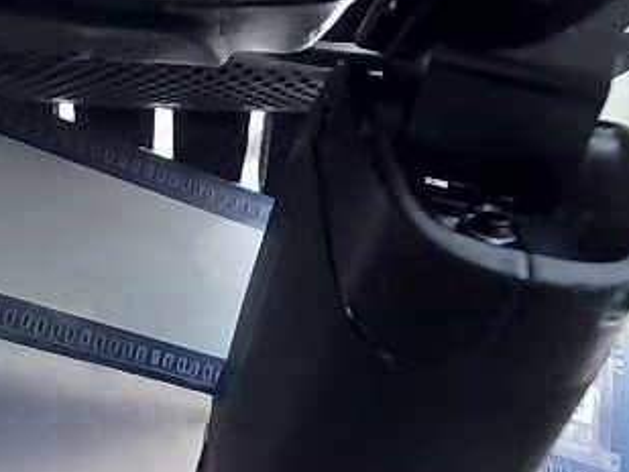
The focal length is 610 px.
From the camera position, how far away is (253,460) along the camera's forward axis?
0.192ft

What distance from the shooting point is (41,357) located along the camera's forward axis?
0.243 feet

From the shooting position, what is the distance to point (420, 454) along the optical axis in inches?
2.08

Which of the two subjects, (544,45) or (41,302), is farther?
(41,302)

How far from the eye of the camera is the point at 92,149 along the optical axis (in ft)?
0.281

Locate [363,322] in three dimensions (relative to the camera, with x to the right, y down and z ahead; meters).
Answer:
(0.004, 0.007, 0.048)

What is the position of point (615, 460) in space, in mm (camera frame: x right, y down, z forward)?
(55, 42, 121)

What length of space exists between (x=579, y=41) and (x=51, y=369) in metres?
0.068

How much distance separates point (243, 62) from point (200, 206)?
0.91 inches

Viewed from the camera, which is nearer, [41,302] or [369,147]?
[369,147]

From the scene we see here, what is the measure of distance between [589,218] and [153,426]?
0.210 feet

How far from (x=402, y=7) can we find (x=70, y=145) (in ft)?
0.169

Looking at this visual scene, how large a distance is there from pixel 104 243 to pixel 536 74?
0.055 metres

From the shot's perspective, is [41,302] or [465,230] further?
[41,302]

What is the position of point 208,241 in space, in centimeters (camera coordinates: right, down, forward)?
(-1.6, 0.1, 8.8)

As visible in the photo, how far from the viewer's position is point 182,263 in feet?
0.278

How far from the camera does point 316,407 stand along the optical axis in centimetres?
5.3

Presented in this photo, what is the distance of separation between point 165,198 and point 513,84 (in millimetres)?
53

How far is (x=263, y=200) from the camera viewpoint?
0.315 ft

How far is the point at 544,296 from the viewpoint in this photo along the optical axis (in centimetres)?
4.4

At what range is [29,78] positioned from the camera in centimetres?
7.7
